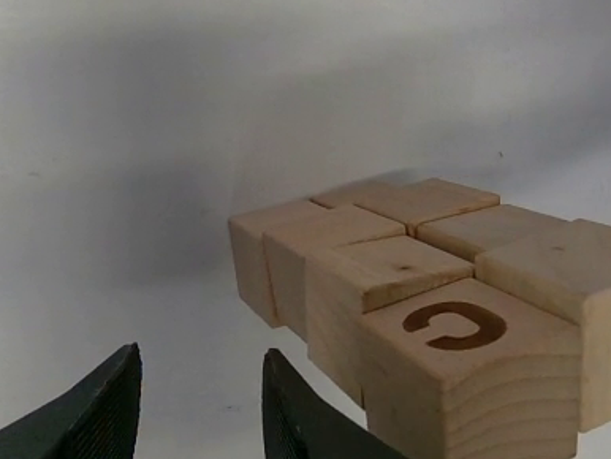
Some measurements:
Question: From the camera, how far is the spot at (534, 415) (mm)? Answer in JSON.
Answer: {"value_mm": 115}

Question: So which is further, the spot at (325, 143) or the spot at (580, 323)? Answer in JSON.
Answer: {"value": "spot at (325, 143)"}

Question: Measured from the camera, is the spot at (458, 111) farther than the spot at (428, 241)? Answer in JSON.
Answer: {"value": true}

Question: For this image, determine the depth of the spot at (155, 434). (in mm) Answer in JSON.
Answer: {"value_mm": 216}

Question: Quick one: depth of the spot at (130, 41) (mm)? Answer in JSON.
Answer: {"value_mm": 183}

